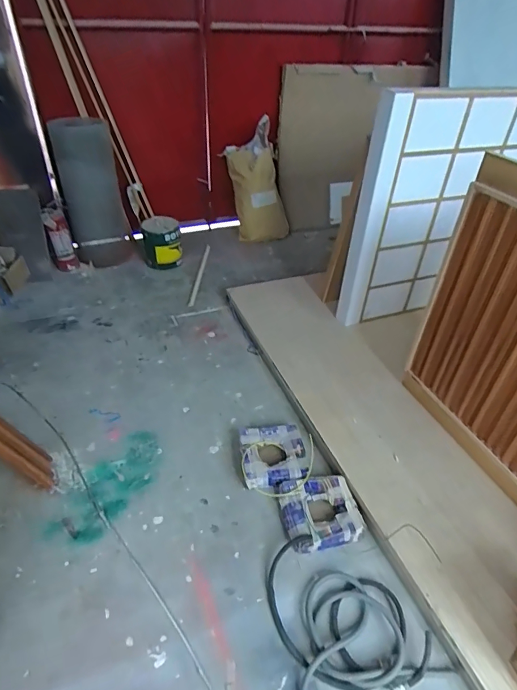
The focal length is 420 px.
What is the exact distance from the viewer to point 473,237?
1.56m

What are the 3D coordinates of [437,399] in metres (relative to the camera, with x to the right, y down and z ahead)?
(0.770, 0.233, 1.828)

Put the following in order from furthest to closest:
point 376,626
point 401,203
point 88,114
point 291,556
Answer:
point 88,114
point 401,203
point 291,556
point 376,626

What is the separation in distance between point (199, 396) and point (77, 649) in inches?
42.51

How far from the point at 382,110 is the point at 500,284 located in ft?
3.04

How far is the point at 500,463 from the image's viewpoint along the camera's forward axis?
1.62 metres

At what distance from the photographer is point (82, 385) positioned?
210.0 cm

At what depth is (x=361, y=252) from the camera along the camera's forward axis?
2269 mm

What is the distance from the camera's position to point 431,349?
1878 mm

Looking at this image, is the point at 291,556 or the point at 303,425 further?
the point at 303,425

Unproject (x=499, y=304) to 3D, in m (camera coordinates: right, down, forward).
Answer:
(0.876, -0.148, 1.546)

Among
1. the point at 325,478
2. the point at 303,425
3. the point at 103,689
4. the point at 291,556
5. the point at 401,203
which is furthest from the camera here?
the point at 401,203

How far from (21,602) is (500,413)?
1759mm

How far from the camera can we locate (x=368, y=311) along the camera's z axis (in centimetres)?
250.1

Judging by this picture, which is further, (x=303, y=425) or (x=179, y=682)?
(x=303, y=425)

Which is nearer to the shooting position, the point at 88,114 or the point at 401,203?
the point at 401,203

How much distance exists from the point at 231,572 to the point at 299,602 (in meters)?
0.24

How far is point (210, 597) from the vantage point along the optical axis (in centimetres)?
138.8

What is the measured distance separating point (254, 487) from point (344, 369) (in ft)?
2.75

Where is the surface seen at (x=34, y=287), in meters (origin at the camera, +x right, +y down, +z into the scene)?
(-1.370, -0.353, 2.602)

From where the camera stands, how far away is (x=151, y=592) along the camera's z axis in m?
1.38

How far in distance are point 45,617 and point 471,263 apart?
188.2 cm

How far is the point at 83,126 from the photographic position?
229.1 cm
